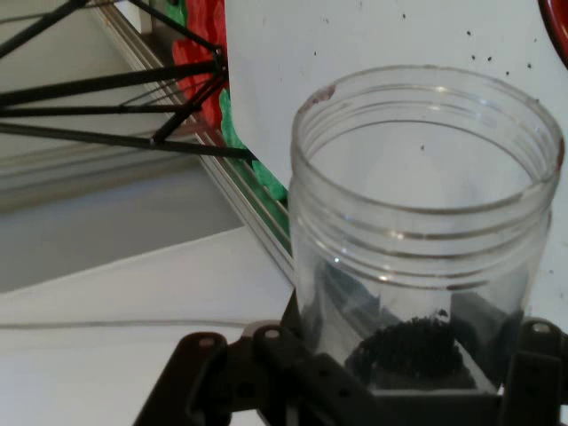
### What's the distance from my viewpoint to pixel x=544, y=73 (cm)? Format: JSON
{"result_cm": 30.5}

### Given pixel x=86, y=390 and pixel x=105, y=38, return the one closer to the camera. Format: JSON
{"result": "pixel x=86, y=390"}

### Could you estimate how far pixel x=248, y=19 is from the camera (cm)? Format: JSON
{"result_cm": 67.0}

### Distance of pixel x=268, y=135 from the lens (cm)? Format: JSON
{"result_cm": 70.6}

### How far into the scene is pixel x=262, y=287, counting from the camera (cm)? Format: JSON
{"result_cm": 84.4}

